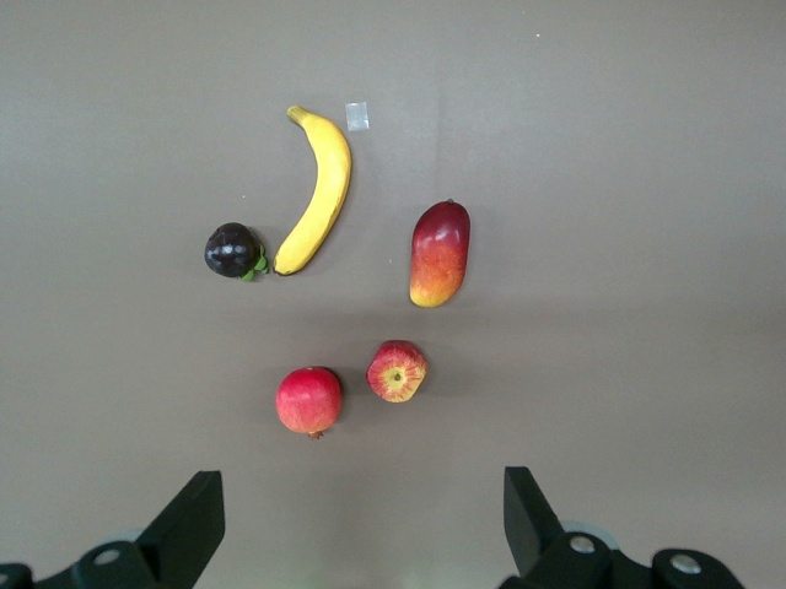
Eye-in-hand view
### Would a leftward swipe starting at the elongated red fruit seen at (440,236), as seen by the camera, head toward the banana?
yes

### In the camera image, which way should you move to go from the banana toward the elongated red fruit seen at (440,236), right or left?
right

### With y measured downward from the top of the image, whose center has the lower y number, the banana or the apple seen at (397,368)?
the banana

